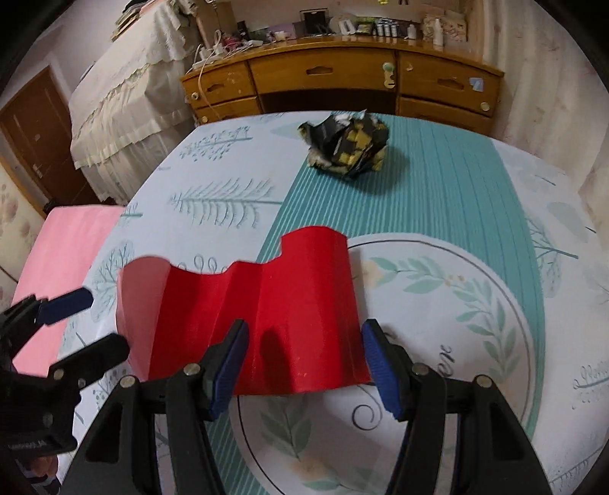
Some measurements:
### distance camera the surface at (x=209, y=276)
Answer in mm. Number only.
154

### What is the depth value of the surface at (x=235, y=176) in mm? Number only.
224

### Work out how far the surface at (x=431, y=248) is from the camera's viewpoint. Answer in mm. Number only.
147

